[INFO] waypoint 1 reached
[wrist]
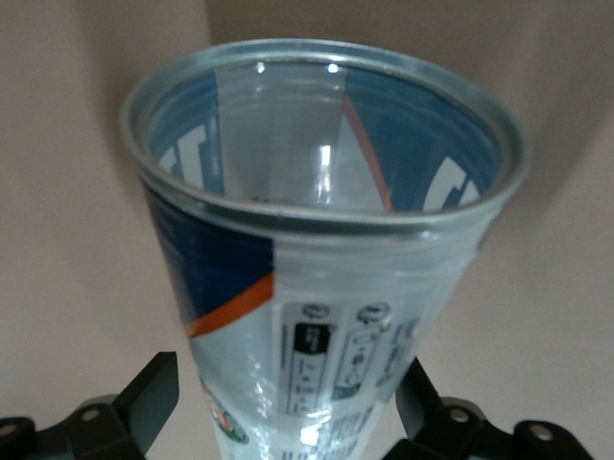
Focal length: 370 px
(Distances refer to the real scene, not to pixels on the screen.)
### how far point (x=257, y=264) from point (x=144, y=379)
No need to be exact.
about 8 centimeters

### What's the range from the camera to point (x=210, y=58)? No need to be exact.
about 10 centimeters

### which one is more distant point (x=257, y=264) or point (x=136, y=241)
point (x=136, y=241)

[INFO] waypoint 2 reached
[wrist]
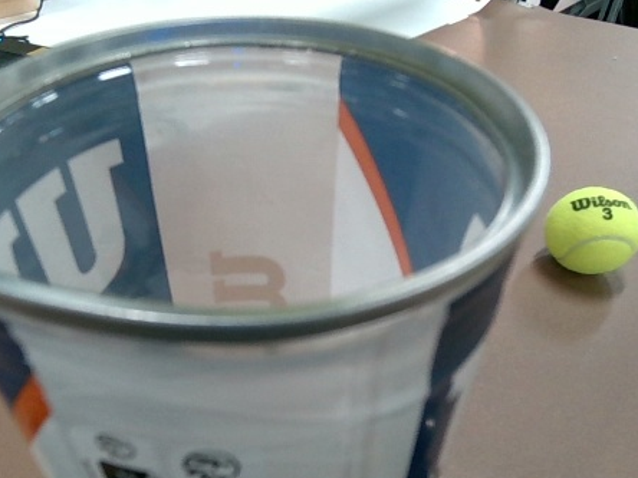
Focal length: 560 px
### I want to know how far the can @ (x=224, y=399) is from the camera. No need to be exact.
about 7 centimeters

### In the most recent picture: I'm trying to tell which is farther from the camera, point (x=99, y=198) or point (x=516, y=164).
point (x=99, y=198)

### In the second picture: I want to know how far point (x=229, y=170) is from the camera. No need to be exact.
about 15 centimeters

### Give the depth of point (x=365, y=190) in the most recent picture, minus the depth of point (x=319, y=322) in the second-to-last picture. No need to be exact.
7 centimeters

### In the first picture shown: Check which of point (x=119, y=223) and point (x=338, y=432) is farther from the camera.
point (x=119, y=223)

